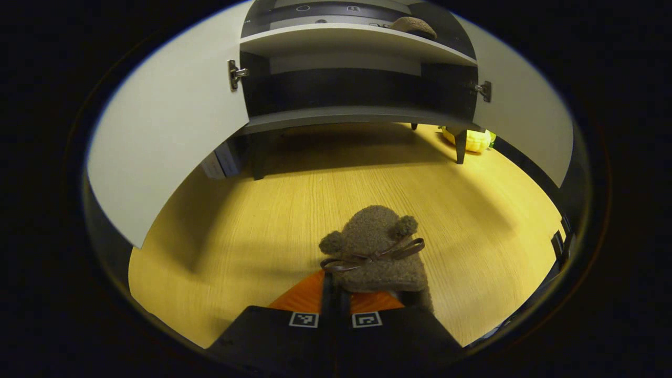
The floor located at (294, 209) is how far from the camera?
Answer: 25.4 cm.
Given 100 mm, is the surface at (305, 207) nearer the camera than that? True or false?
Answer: False.
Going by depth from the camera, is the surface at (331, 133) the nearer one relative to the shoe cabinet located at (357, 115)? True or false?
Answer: False.
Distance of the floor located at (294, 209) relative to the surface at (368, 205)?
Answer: 11.5 cm.
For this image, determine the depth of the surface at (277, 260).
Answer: 18.6 cm.
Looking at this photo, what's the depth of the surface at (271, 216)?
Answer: 24.5 cm.
